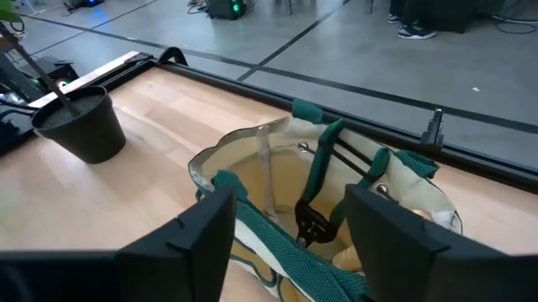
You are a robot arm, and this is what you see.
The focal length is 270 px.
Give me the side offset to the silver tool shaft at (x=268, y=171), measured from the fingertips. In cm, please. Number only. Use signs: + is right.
-1.0

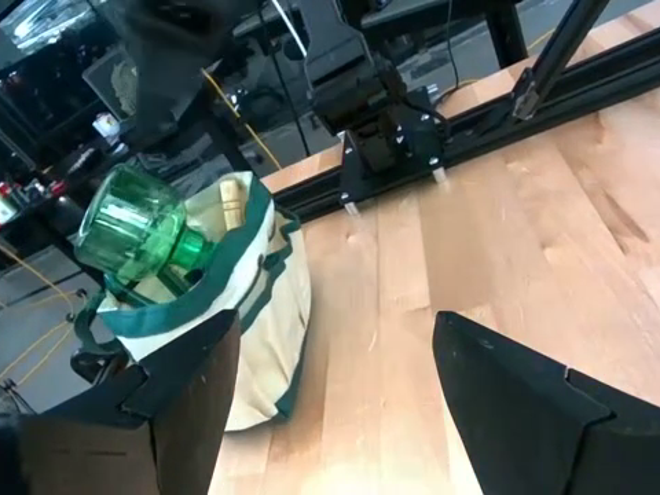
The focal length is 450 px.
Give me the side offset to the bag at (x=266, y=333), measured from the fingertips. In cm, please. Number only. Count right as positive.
-3.2

